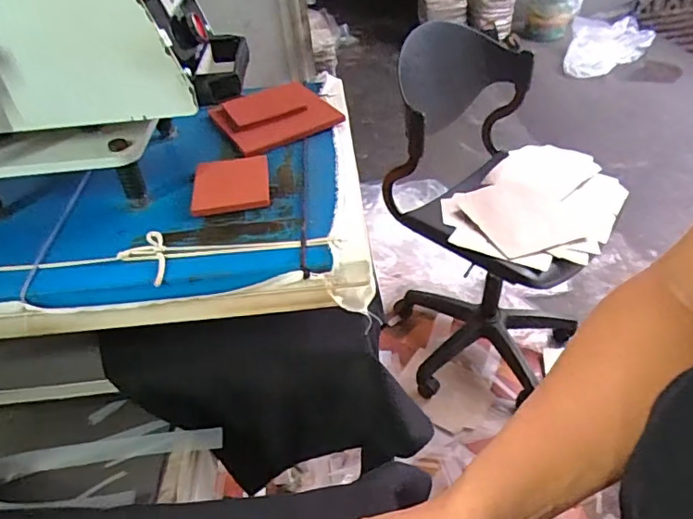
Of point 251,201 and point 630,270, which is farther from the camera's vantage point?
point 630,270

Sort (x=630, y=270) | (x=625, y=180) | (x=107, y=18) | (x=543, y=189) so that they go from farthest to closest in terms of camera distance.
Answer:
(x=625, y=180) → (x=630, y=270) → (x=543, y=189) → (x=107, y=18)

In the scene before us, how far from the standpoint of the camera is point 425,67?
3.790 ft

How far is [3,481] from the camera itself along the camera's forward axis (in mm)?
536

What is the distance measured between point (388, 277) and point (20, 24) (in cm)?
138.6

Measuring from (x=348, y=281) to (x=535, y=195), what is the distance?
0.941 metres

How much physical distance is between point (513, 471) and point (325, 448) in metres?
0.360

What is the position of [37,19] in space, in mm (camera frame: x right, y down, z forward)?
(-253, -196, 433)

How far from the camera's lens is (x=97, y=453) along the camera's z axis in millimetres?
559

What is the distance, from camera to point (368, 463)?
0.643 m

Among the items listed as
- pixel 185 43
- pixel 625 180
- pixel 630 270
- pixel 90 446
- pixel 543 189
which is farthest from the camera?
pixel 625 180

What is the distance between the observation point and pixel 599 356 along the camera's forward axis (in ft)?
1.097

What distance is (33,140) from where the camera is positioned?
0.504m

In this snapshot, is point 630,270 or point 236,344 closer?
point 236,344

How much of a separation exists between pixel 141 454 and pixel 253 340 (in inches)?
6.77

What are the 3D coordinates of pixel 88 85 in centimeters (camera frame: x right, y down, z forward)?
(-22.9, -15.4, 46.8)

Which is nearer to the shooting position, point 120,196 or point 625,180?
point 120,196

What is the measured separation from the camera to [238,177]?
557 mm

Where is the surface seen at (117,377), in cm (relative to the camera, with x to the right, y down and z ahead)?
(-24.0, 12.4, 55.3)

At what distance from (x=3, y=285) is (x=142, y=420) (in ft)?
0.672

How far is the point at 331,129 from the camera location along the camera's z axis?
630 mm

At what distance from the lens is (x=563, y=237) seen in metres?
1.152

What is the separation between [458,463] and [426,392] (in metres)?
0.195
